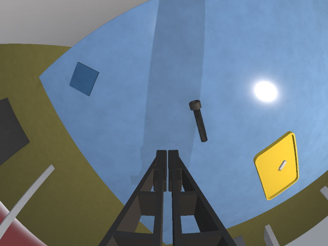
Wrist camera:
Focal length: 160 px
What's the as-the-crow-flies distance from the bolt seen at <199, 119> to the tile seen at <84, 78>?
Approximately 0.338 metres.

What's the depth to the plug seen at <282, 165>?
Approximately 0.486 metres.

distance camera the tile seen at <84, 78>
Approximately 0.390 metres.

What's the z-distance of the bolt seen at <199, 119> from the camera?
Approximately 0.412 metres.

